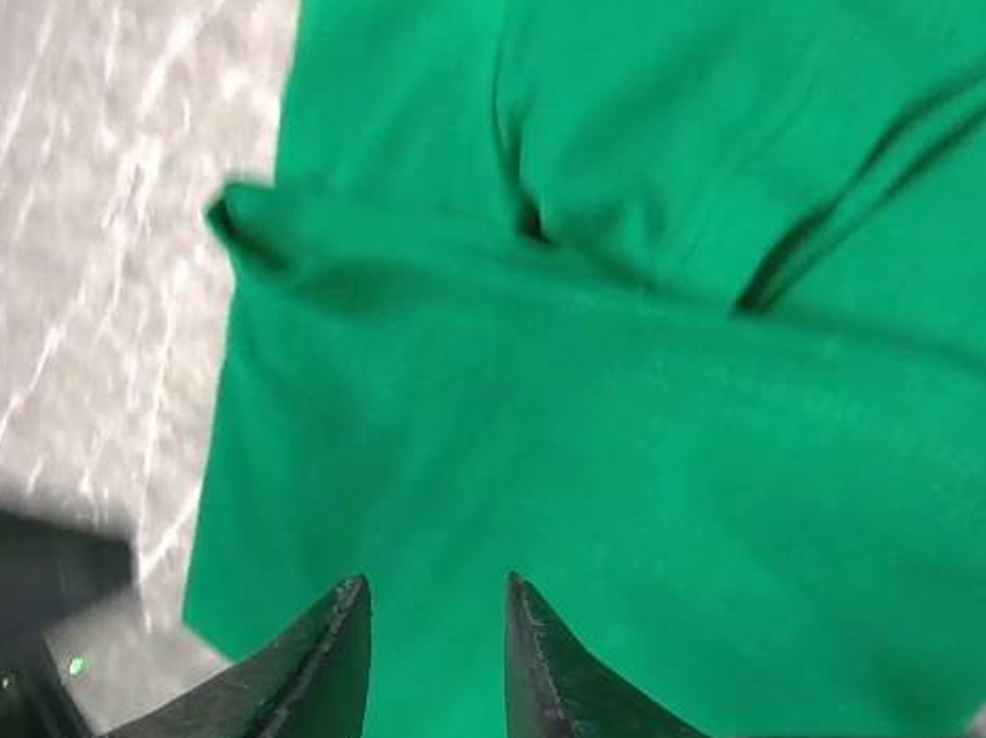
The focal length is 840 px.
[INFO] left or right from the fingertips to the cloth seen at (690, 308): right
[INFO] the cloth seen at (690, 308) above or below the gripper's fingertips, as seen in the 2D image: above
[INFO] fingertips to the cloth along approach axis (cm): 7.1
